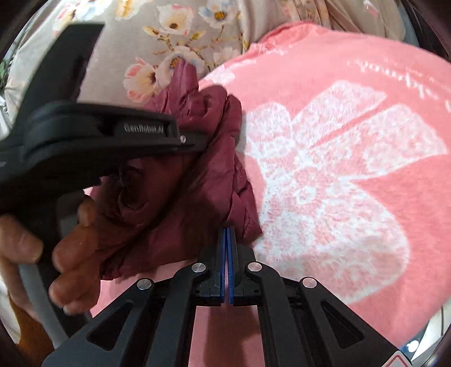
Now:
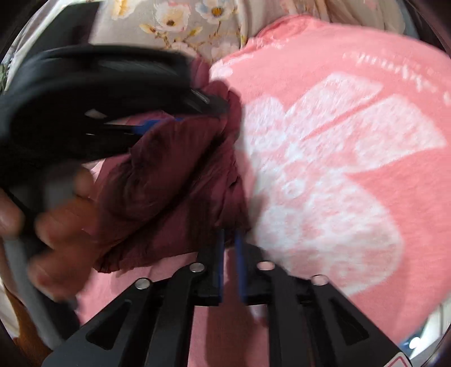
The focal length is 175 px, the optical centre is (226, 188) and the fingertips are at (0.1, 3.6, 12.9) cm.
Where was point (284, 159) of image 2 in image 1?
[294, 166]
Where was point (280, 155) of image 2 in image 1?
[289, 161]
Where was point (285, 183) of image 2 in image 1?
[295, 189]
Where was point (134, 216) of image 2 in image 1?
[128, 222]
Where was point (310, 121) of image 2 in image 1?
[317, 128]
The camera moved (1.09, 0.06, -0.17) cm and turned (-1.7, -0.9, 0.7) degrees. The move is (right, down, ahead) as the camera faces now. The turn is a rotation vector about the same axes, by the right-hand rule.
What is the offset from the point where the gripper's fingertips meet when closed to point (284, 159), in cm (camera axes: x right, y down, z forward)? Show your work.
In image 1: (294, 166)
Lens distortion: too large to triangulate
Estimated depth ~ 14.6 cm
Right of the camera ~ 5.1 cm
Down from the camera ~ -2.6 cm
Offset = (right, down, depth) - fingertips = (5.1, -2.6, 14.6) - (0.1, 3.6, 12.9) = (5.0, -6.2, 1.7) cm
Would the fingertips close on that exact spot? no
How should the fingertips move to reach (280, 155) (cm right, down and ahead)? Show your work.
In image 1: (289, 161)
Lens distortion: too large to triangulate
Estimated depth ~ 15.2 cm
Right of the camera ~ 4.9 cm
Down from the camera ~ -3.1 cm
Offset = (right, down, depth) - fingertips = (4.9, -3.1, 15.2) - (0.1, 3.6, 12.9) = (4.8, -6.7, 2.3) cm
Would the fingertips close on that exact spot? no
